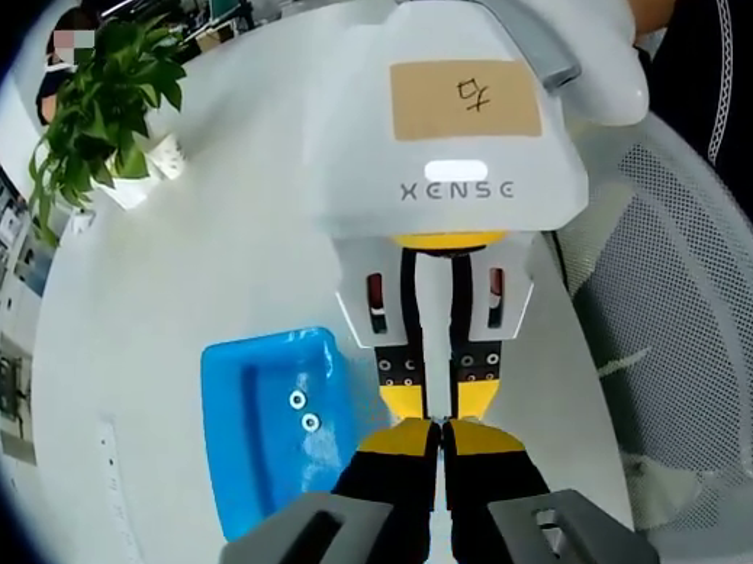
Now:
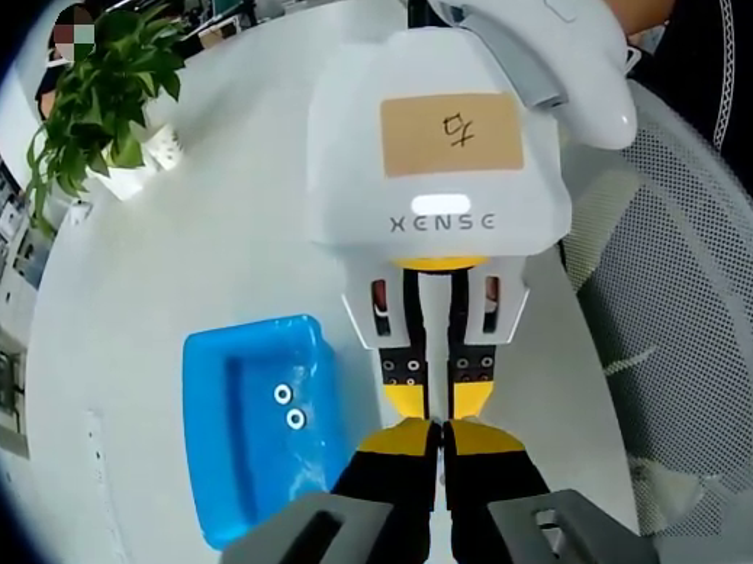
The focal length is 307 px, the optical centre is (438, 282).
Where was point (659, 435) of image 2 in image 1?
[650, 434]
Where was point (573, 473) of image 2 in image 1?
[571, 473]
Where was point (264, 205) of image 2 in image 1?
[271, 217]
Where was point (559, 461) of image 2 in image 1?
[557, 461]
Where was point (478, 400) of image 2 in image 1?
[483, 400]
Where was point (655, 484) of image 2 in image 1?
[652, 480]
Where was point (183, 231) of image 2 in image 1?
[191, 243]
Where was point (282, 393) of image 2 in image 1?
[296, 399]
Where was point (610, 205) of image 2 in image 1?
[604, 214]
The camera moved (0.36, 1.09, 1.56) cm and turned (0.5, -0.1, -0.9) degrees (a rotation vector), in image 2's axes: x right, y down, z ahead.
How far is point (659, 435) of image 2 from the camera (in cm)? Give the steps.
In image 1: (650, 434)
Lens distortion: too large to triangulate
Depth ≈ 18.6 cm
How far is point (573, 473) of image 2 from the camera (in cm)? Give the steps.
In image 1: (571, 473)
Lens distortion: too large to triangulate
Depth ≈ 18.3 cm
